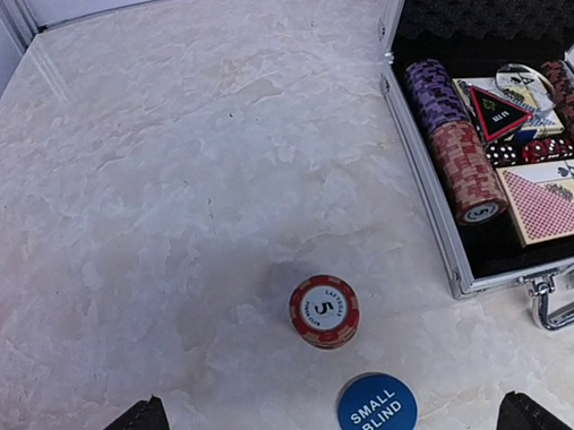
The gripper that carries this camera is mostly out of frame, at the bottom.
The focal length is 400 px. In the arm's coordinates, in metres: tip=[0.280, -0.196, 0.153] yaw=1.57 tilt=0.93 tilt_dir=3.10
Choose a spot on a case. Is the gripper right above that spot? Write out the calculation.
Case: at (477, 14)
Going straight down, the gripper lands at: (319, 421)
Offset right in the picture ~ 0.134 m
Offset up in the picture ~ 0.287 m
Picture right, in the arm's axes = (cos(yaw), sin(yaw)) = (cos(1.57), sin(1.57)) = (0.001, 1.000)
Picture up, in the arm's axes = (-sin(yaw), cos(yaw)) = (-1.000, 0.001)
Move = offset right * picture right + offset up * picture up = 0.134 * (0.001, 1.000) + 0.287 * (-1.000, 0.001) = (-0.287, 0.134) m
Target = tip + move = (0.280, -0.196) + (-0.287, 0.134) = (-0.007, -0.062) m
Length of the move = sqrt((-0.287)**2 + 0.134**2) = 0.317 m
Lined up (within 0.02 m)? 0.317 >= 0.02, so no
